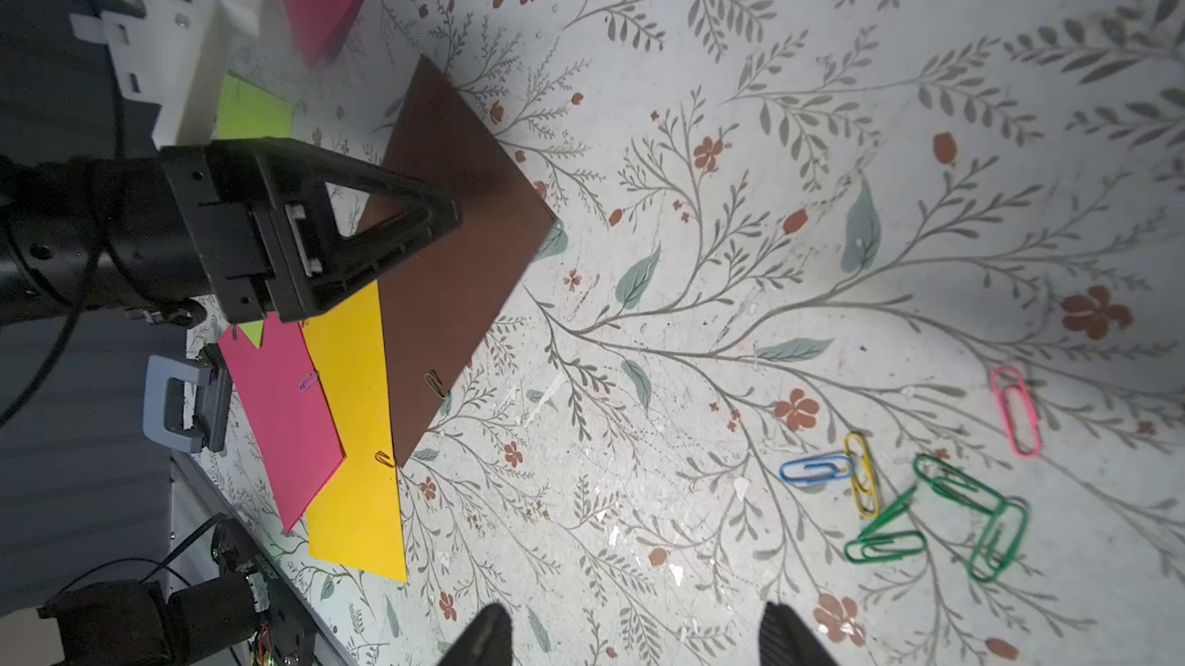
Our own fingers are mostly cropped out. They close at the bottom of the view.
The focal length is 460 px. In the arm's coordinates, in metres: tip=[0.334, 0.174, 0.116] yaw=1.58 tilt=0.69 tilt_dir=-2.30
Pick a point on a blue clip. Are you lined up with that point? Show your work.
Blue clip: pixel (820, 468)
Spot straight below the gripper: (781, 498)
Offset right in the image ~ 0.015 m
Offset up in the image ~ 0.013 m
Image right, in the arm's axes = (cos(yaw), sin(yaw)) = (cos(1.58), sin(1.58)) = (-0.009, 1.000)
Image up, in the arm's axes = (-sin(yaw), cos(yaw)) = (-1.000, -0.009)
Move = offset right * image right + offset up * image up = 0.015 * (-0.009, 1.000) + 0.013 * (-1.000, -0.009) = (-0.013, 0.015) m
Goal = tip + move = (0.334, 0.174) + (-0.013, 0.015) = (0.321, 0.189) m
Distance to move = sqrt((-0.013)**2 + 0.015**2) = 0.01985 m
Lined up (within 0.02 m)? 0.01985 < 0.02, so yes
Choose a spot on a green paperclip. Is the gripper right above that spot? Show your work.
Green paperclip: pixel (893, 545)
Spot straight below the gripper: (781, 498)
Offset right in the image ~ 0.040 m
Offset up in the image ~ -0.010 m
Image right, in the arm's axes = (cos(yaw), sin(yaw)) = (cos(1.58), sin(1.58)) = (-0.009, 1.000)
Image up, in the arm's axes = (-sin(yaw), cos(yaw)) = (-1.000, -0.009)
Move = offset right * image right + offset up * image up = 0.040 * (-0.009, 1.000) + (-0.010) * (-1.000, -0.009) = (0.010, 0.040) m
Goal = tip + move = (0.334, 0.174) + (0.010, 0.040) = (0.344, 0.214) m
Distance to move = sqrt(0.010**2 + 0.040**2) = 0.041 m
Lined up (within 0.02 m)? 0.041 >= 0.02, so no
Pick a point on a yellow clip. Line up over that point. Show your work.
Yellow clip: pixel (865, 494)
Spot straight below the gripper: (781, 498)
Offset right in the image ~ 0.031 m
Offset up in the image ~ 0.006 m
Image right, in the arm's axes = (cos(yaw), sin(yaw)) = (cos(1.58), sin(1.58)) = (-0.009, 1.000)
Image up, in the arm's axes = (-sin(yaw), cos(yaw)) = (-1.000, -0.009)
Move = offset right * image right + offset up * image up = 0.031 * (-0.009, 1.000) + 0.006 * (-1.000, -0.009) = (-0.006, 0.031) m
Goal = tip + move = (0.334, 0.174) + (-0.006, 0.031) = (0.328, 0.205) m
Distance to move = sqrt((-0.006)**2 + 0.031**2) = 0.032 m
Lined up before the move (within 0.02 m)? 0.032 >= 0.02, so no
